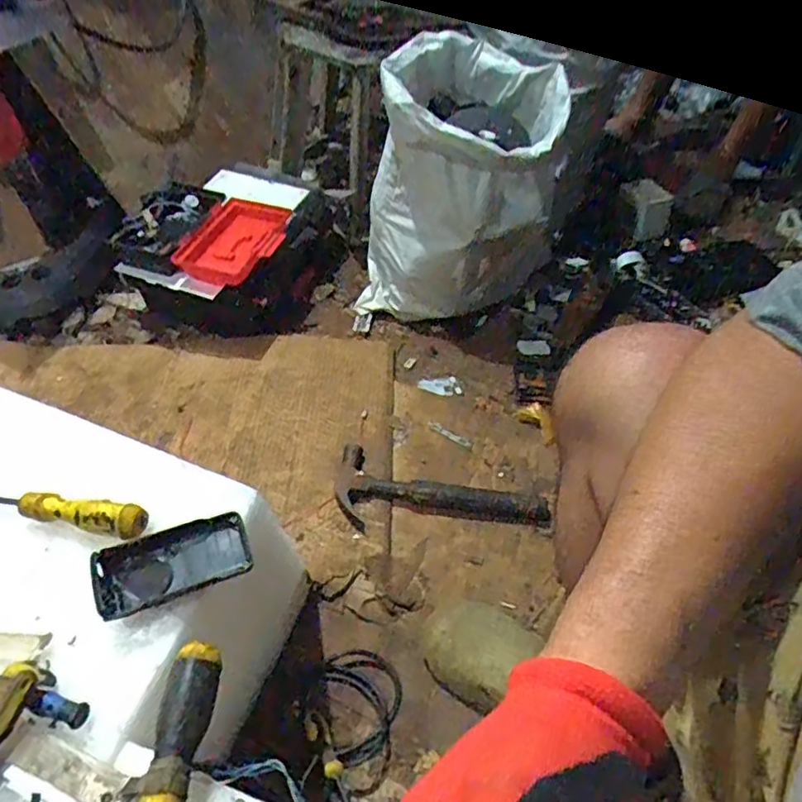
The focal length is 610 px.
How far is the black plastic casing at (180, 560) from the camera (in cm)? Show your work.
Edge pixels: (92, 591), (248, 541)
Physical span: about 13.4 cm
Apparent span = sqrt((248 - 92)^2 + (591 - 541)^2) = 164 px
Distance = focal length * physical span / apparent span = 610 * 13.4 / 164 = 49.8 cm
